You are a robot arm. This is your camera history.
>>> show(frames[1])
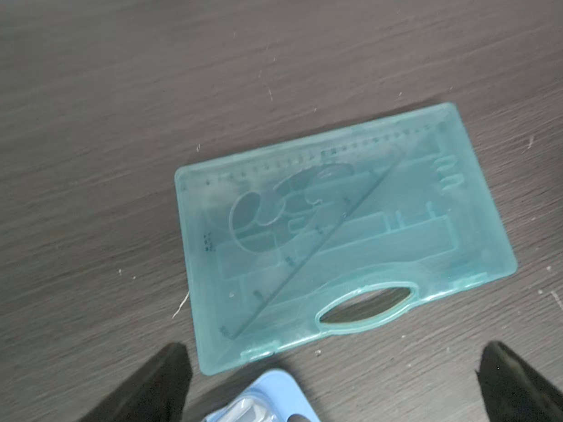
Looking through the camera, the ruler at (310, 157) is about 11 inches away.
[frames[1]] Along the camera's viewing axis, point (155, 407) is 3 inches out.
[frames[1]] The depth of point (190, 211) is 11 inches.
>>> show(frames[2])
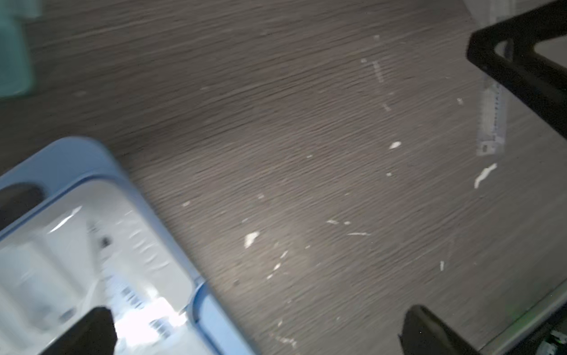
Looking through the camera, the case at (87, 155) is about 6 inches away.
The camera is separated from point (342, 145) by 9 inches.
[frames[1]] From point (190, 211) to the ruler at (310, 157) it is 4 inches.
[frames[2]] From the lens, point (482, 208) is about 12 inches away.
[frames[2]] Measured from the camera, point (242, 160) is 8 inches away.
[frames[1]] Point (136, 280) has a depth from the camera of 11 inches.
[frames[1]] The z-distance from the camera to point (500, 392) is 3 inches.
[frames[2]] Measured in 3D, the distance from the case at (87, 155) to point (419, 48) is 10 inches.
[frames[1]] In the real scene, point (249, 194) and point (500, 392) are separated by 9 inches, point to point.
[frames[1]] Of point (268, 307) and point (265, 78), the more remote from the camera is point (265, 78).
